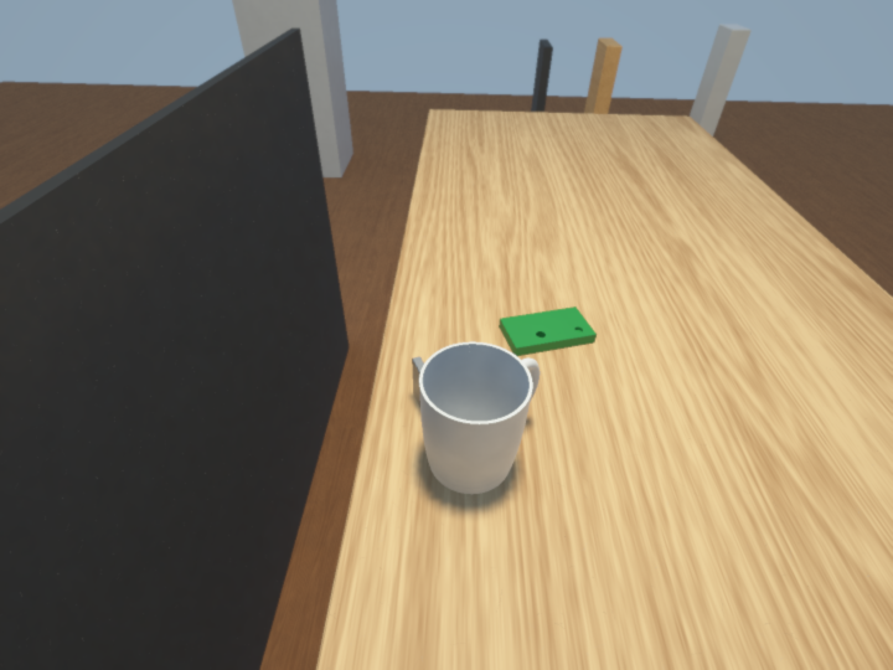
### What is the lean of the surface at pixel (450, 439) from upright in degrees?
roughly 1°

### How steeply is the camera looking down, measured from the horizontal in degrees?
roughly 41°

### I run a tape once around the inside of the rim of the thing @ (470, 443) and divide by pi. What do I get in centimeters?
roughly 8.5 cm

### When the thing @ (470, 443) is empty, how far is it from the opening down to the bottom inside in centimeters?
roughly 9.9 cm

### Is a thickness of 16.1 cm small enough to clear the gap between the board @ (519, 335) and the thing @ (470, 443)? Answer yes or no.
no

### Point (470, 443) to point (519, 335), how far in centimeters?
roughly 22.5 cm

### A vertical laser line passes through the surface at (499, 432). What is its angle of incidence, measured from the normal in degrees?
roughly 90°

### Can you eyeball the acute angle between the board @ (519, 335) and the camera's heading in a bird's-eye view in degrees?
roughly 75°

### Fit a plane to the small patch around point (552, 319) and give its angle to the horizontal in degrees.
roughly 0°

